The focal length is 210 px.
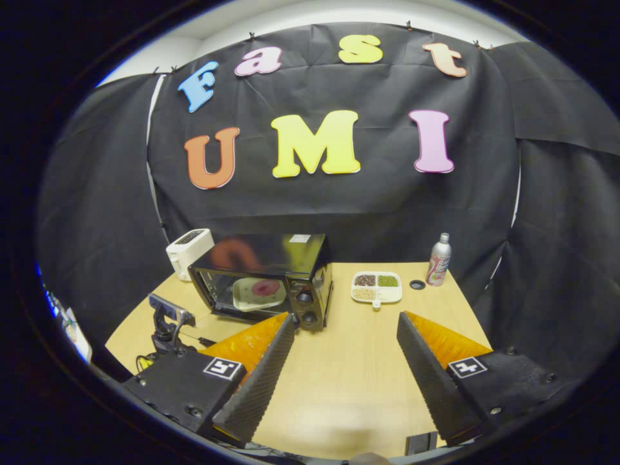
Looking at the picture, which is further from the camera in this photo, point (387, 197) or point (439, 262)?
point (387, 197)

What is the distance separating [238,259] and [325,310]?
0.263 m

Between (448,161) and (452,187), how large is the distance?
12.2 centimetres

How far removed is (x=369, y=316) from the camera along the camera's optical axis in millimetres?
492

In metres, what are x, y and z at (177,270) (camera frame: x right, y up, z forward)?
(-0.556, -0.168, 0.714)

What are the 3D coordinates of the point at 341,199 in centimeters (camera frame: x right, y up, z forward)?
(12.2, 14.4, 78.7)

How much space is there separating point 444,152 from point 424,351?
81.4 cm

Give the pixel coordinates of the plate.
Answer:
[256,292]

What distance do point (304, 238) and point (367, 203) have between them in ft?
1.094

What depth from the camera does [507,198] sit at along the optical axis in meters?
0.574

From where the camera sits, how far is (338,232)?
83.7cm

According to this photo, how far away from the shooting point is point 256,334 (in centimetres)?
11.4

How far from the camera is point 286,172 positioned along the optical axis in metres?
0.799

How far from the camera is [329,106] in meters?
0.675

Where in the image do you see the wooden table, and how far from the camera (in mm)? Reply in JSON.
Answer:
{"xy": [347, 374], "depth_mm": 325}

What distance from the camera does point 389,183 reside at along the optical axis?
71.8 cm

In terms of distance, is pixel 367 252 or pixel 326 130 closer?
pixel 326 130

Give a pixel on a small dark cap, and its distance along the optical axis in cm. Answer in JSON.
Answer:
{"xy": [417, 285], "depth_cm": 57.6}

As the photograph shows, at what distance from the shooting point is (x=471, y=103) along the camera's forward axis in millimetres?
485
